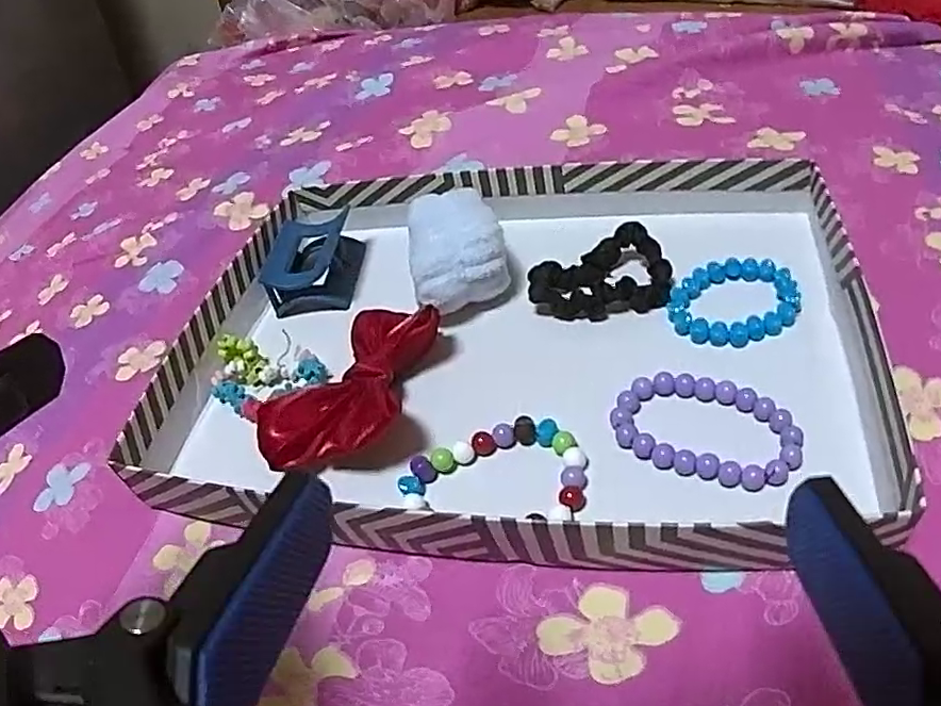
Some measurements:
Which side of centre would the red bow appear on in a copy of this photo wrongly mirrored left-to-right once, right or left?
right
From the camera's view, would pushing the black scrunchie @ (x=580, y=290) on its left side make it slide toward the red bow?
no
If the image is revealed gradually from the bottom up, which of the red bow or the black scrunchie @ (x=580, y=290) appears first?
the red bow
